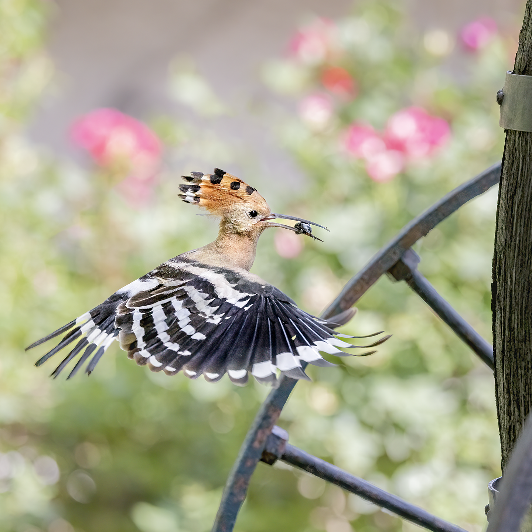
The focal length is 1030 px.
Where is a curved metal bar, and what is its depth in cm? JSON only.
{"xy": [411, 238], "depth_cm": 70.1}
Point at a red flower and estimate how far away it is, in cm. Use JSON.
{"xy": [121, 149], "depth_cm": 123.3}
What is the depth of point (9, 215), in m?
1.357
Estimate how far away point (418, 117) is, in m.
1.162
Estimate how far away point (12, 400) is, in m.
1.268
